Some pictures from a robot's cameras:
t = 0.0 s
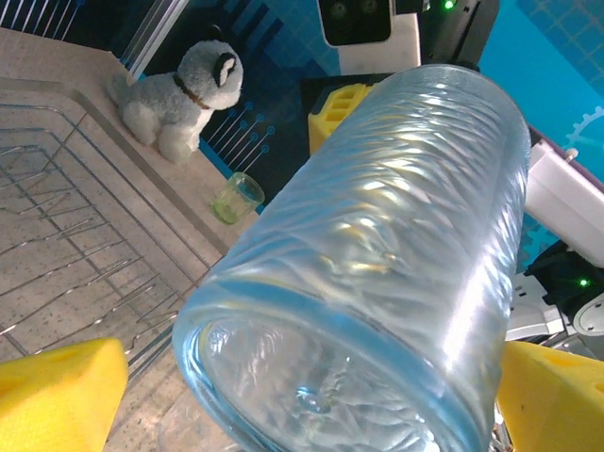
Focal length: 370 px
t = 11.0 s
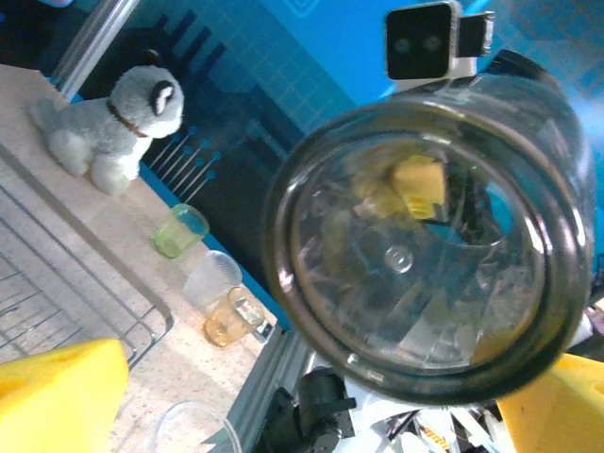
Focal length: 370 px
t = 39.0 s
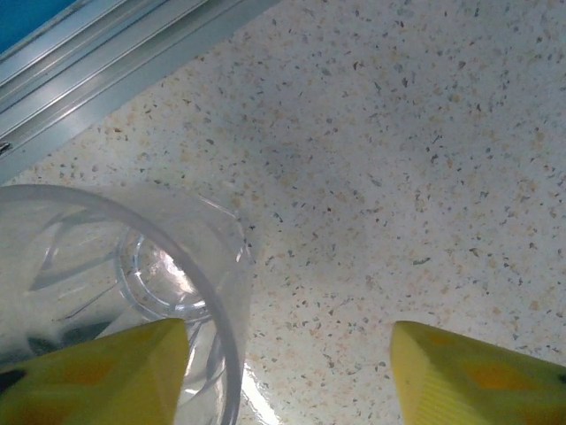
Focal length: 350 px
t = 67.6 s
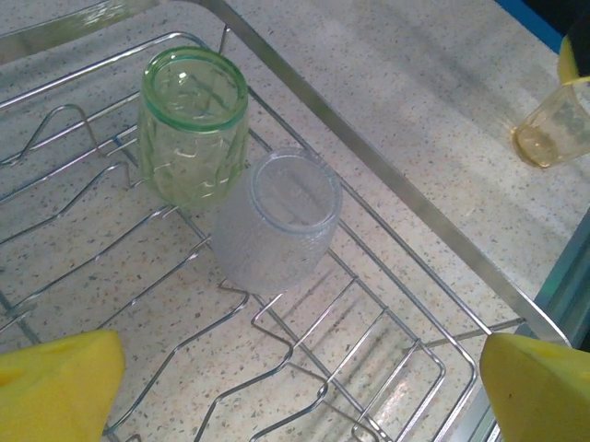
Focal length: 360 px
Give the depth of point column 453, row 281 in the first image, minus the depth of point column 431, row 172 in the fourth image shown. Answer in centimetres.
-26.3 cm

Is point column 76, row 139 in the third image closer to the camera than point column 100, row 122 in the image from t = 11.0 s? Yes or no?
yes

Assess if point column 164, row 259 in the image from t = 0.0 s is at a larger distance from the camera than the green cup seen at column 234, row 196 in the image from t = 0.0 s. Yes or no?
no

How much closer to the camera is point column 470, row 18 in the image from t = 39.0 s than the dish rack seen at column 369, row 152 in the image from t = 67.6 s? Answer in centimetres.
5.3 cm

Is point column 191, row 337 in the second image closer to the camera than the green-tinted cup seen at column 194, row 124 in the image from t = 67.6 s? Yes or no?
no

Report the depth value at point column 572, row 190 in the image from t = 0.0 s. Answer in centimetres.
around 33.2 cm

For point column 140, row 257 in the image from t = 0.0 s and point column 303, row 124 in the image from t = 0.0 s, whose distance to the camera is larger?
point column 303, row 124 in the image from t = 0.0 s

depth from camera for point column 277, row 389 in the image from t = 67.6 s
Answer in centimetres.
around 24.2 cm

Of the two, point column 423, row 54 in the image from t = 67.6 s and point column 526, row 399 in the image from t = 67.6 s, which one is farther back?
point column 423, row 54 in the image from t = 67.6 s

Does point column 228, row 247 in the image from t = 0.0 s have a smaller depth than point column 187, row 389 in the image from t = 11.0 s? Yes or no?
no

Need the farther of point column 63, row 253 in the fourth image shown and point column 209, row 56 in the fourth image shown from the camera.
point column 63, row 253 in the fourth image shown

